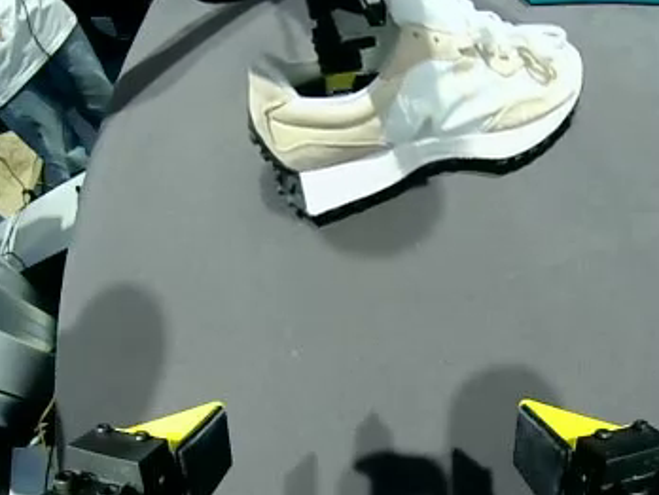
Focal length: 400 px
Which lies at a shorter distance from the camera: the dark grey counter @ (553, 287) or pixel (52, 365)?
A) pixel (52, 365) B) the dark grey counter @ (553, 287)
B
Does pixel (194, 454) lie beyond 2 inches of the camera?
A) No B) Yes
B
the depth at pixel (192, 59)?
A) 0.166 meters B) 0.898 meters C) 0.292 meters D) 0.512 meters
D
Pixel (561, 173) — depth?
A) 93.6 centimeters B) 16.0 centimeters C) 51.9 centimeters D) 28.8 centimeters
D
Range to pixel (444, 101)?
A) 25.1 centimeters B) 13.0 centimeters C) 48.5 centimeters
A
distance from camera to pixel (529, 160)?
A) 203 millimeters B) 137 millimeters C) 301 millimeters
C
